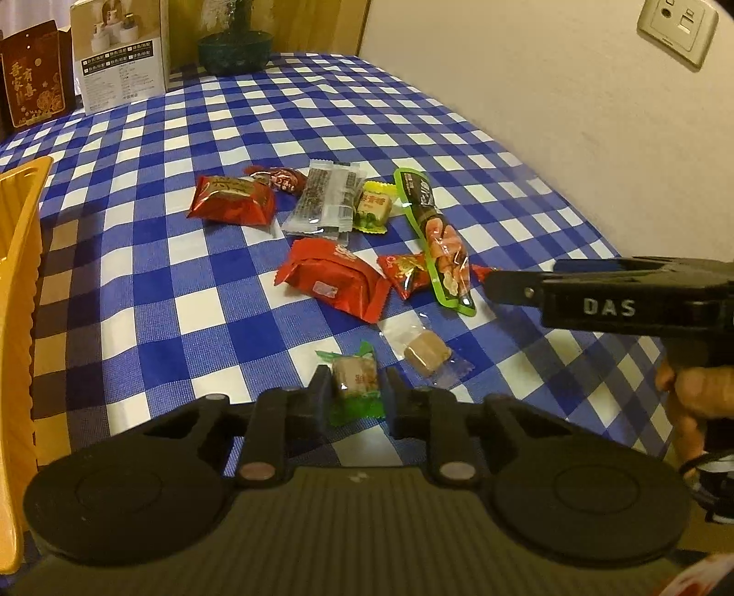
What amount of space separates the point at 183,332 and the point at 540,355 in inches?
8.89

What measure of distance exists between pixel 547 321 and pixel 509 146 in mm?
371

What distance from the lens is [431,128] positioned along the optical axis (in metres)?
0.410

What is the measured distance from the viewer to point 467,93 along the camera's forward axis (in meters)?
0.443

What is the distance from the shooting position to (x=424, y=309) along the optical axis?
0.215 m

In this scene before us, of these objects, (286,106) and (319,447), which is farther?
(286,106)

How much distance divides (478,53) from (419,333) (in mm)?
442

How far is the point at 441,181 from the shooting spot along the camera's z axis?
32.3cm

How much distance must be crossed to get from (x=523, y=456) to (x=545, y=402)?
153 millimetres

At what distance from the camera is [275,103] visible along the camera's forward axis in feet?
1.266

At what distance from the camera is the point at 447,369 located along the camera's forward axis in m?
0.188

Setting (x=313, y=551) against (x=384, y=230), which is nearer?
(x=313, y=551)

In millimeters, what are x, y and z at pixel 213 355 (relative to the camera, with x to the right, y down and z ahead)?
(-77, 35, 170)

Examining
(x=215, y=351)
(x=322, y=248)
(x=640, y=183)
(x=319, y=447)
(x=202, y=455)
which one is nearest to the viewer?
(x=202, y=455)

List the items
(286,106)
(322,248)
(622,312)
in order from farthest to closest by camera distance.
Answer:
(286,106) → (322,248) → (622,312)

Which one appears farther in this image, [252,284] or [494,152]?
[494,152]

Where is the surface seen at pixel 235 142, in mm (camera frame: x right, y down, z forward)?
(-124, -149, 309)

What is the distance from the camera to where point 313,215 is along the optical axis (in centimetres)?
22.6

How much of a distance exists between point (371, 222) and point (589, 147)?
29.7 cm

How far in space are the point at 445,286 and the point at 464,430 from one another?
133 mm

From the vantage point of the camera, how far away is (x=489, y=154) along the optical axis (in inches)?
15.46

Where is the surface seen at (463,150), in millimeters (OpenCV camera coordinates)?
(131, -173, 384)

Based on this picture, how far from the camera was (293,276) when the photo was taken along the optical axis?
0.627ft
